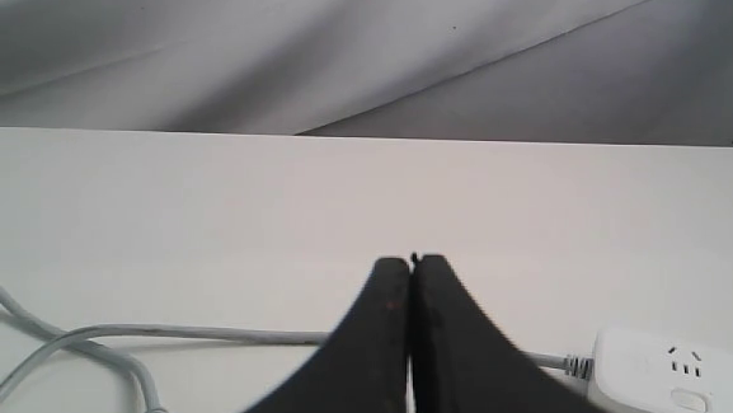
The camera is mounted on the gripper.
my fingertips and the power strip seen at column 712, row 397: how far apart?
294 mm
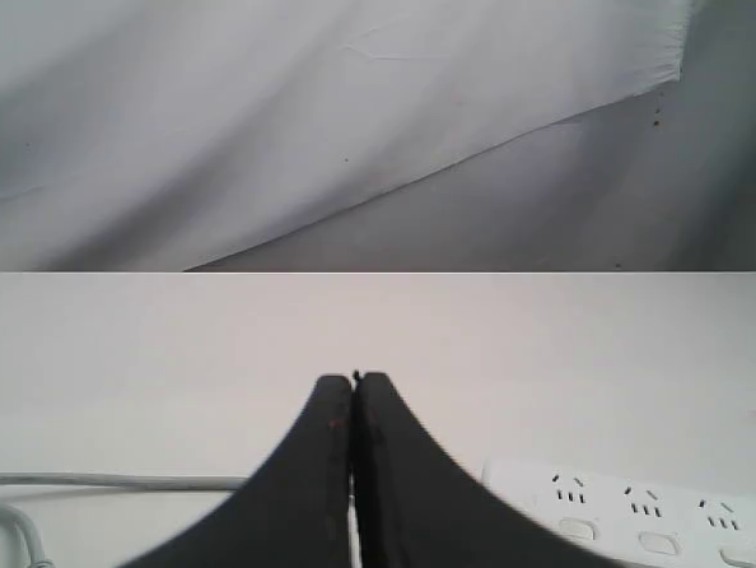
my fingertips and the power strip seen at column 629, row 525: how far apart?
297 mm
